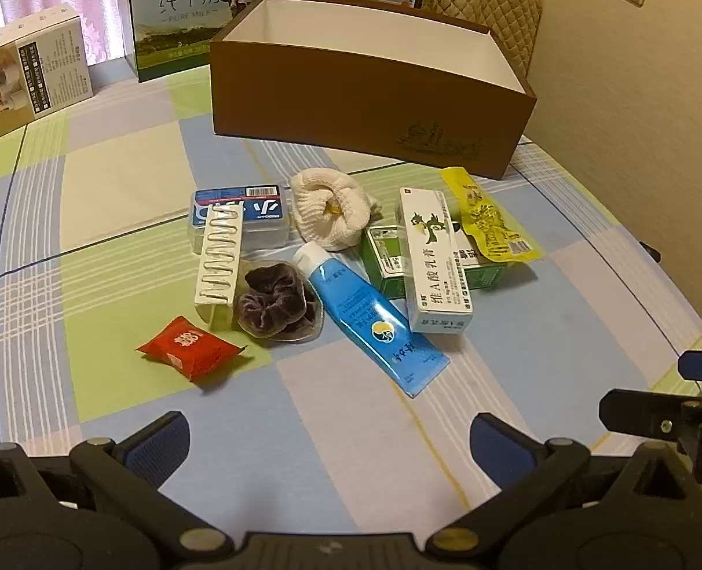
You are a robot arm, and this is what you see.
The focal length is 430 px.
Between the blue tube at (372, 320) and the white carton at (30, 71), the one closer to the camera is the blue tube.
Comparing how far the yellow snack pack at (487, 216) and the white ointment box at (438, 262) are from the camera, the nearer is the white ointment box.
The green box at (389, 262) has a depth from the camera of 33.2 cm.
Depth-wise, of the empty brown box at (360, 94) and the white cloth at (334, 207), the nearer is the white cloth.
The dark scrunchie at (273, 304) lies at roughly 29.4 cm from the camera.
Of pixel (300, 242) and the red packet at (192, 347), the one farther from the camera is pixel (300, 242).
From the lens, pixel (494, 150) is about 44.9 cm away.
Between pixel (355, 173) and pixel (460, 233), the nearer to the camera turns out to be pixel (460, 233).
